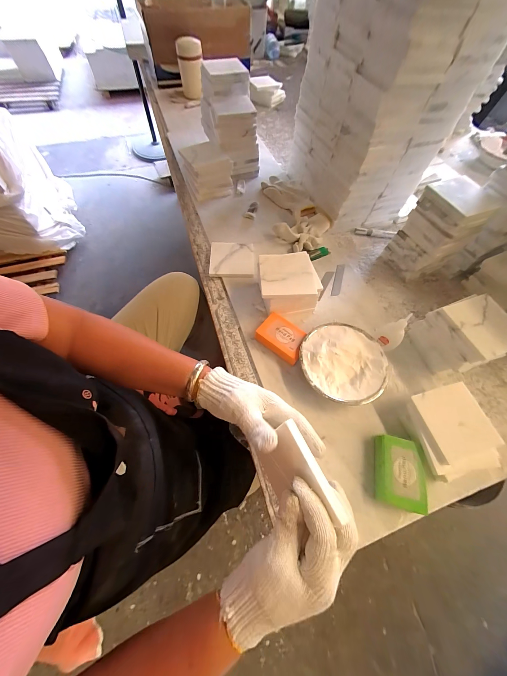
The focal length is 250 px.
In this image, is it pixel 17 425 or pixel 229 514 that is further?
pixel 229 514

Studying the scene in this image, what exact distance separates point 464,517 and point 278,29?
250.7 cm

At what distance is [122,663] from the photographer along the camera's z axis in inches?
9.18

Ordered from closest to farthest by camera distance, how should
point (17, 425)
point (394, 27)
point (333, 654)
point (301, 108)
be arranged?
point (17, 425) < point (394, 27) < point (301, 108) < point (333, 654)

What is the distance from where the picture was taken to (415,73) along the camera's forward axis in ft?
1.286

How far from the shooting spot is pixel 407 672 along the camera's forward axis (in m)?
0.851

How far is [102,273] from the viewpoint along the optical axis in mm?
1794

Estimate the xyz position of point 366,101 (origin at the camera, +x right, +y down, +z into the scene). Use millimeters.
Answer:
(207, -432, 452)

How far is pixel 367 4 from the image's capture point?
0.405m

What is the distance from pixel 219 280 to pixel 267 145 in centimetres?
65.2

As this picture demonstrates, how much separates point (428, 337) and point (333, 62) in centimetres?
58.2

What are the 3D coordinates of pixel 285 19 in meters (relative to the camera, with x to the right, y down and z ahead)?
(0.162, -1.594, 1.242)

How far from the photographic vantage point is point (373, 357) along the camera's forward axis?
44.4cm

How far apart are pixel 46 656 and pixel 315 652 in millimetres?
861

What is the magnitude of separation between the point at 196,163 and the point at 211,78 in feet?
0.768

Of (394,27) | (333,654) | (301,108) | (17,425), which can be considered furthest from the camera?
(333,654)

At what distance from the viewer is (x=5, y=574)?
0.154m

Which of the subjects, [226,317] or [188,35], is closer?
[226,317]

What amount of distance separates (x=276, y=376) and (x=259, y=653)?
107.8cm

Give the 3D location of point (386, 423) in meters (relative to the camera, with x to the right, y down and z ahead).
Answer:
(0.225, 0.146, 0.422)

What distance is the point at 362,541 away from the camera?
340 mm

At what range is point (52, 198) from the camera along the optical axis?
1.716 m

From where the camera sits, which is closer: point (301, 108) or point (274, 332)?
point (274, 332)
